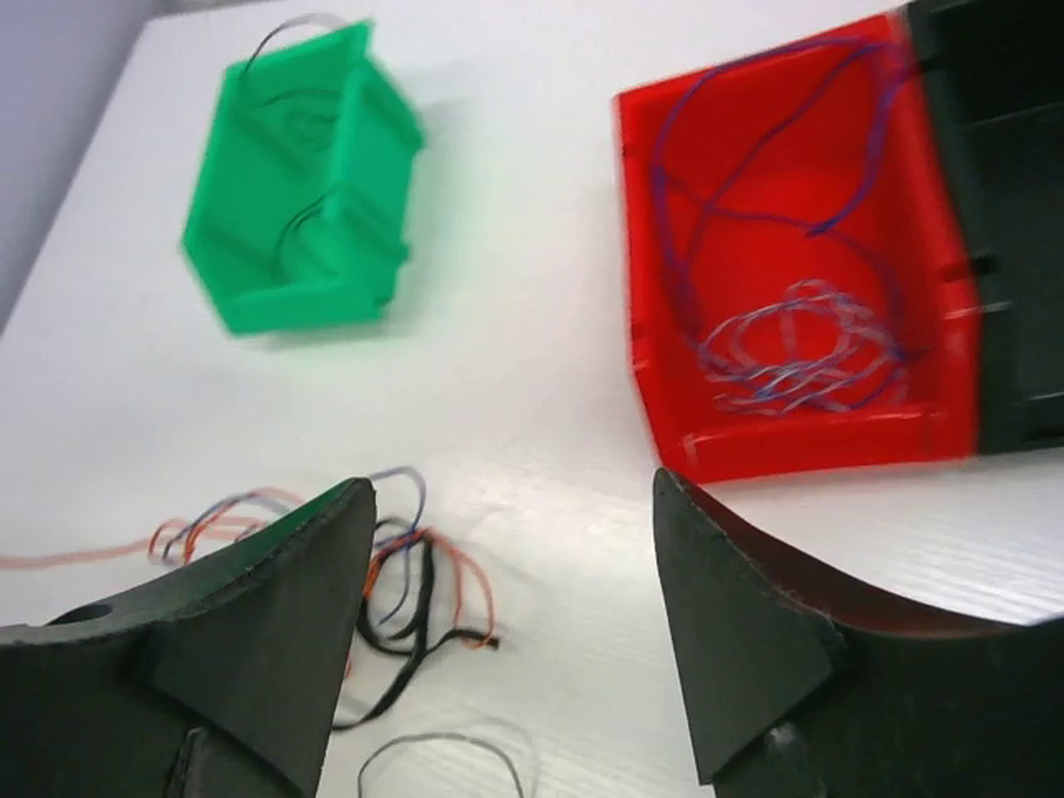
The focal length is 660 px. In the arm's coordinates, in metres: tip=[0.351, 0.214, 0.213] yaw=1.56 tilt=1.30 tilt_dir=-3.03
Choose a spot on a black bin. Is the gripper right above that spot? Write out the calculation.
Black bin: at (991, 54)
Where the gripper would land: (680, 584)
Gap right in the image ≈ 0.163 m
Gap up in the image ≈ 0.200 m
Image right, in the arm's axes = (cos(yaw), sin(yaw)) = (cos(1.56), sin(1.56)) = (0.011, 1.000)
Image up, in the arm's axes = (-sin(yaw), cos(yaw)) = (-1.000, 0.011)
Move = gap right · image right + gap up · image up = 0.163 · (0.011, 1.000) + 0.200 · (-1.000, 0.011) = (-0.198, 0.165) m
Target = tip + move = (0.351, 0.214) + (-0.198, 0.165) = (0.153, 0.379) m
Length of the move = √((-0.198)² + 0.165²) = 0.258 m
Lined up (within 0.02 m)? 0.258 ≥ 0.02, so no
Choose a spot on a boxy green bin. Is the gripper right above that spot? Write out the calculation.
Boxy green bin: at (293, 241)
Where the gripper would land: (680, 584)
Gap right in the image ≈ -0.250 m
Gap up in the image ≈ 0.250 m
Image right, in the arm's axes = (cos(yaw), sin(yaw)) = (cos(1.56), sin(1.56)) = (0.011, 1.000)
Image up, in the arm's axes = (-sin(yaw), cos(yaw)) = (-1.000, 0.011)
Move = gap right · image right + gap up · image up = -0.250 · (0.011, 1.000) + 0.250 · (-1.000, 0.011) = (-0.253, -0.247) m
Target = tip + move = (0.351, 0.214) + (-0.253, -0.247) = (0.098, -0.033) m
Length of the move = √((-0.253)² + (-0.247)²) = 0.354 m
Lined up (within 0.02 m)? 0.354 ≥ 0.02, so no
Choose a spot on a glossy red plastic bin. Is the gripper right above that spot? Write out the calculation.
Glossy red plastic bin: at (807, 173)
Where the gripper would land: (680, 584)
Gap right in the image ≈ 0.088 m
Gap up in the image ≈ 0.196 m
Image right, in the arm's axes = (cos(yaw), sin(yaw)) = (cos(1.56), sin(1.56)) = (0.011, 1.000)
Image up, in the arm's axes = (-sin(yaw), cos(yaw)) = (-1.000, 0.011)
Move = gap right · image right + gap up · image up = 0.088 · (0.011, 1.000) + 0.196 · (-1.000, 0.011) = (-0.195, 0.090) m
Target = tip + move = (0.351, 0.214) + (-0.195, 0.090) = (0.156, 0.304) m
Length of the move = √((-0.195)² + 0.090²) = 0.215 m
Lined up (within 0.02 m)? 0.215 ≥ 0.02, so no
